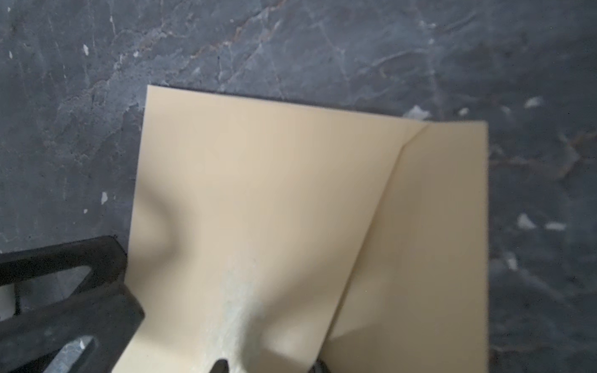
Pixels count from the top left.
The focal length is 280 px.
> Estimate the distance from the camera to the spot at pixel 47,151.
147 mm
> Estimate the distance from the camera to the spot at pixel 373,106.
91 mm
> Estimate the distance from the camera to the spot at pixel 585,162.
75 mm
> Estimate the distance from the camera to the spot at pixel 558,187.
76 mm
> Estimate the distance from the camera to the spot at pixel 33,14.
152 mm
